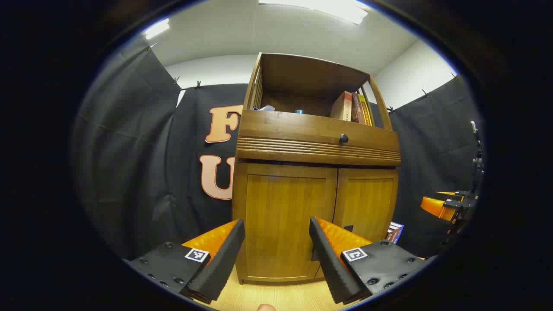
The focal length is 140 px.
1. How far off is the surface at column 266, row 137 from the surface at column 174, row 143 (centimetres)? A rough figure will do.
84 centimetres
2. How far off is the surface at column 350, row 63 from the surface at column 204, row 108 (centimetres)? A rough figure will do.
259 centimetres
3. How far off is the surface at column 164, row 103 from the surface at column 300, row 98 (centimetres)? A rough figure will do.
102 centimetres
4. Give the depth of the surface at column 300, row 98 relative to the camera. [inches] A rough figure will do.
33 inches
